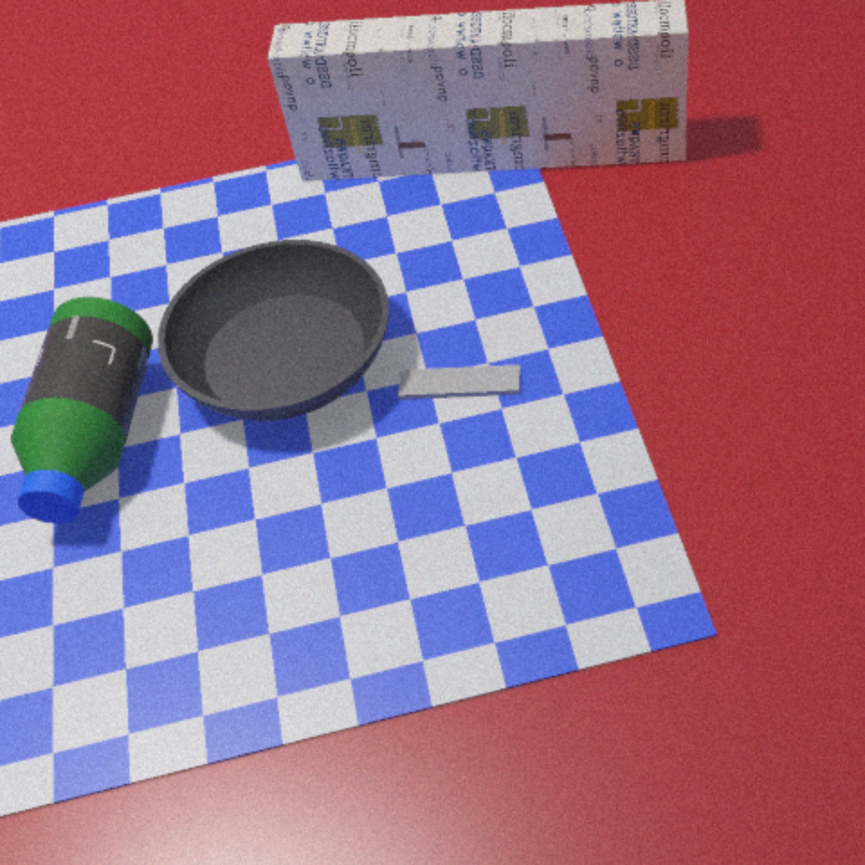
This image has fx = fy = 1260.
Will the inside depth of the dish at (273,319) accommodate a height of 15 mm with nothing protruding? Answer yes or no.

Yes.

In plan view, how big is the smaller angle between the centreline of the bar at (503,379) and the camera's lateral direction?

3°.

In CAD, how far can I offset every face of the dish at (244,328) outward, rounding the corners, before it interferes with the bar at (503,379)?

17 mm.

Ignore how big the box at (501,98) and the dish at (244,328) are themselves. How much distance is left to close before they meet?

94 mm.

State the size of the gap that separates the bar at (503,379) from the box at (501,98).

173 mm.

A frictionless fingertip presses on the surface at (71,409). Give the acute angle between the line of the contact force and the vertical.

22°.

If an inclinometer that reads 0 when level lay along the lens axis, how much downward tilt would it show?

51°.

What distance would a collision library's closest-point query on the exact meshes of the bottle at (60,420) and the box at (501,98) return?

168 mm.

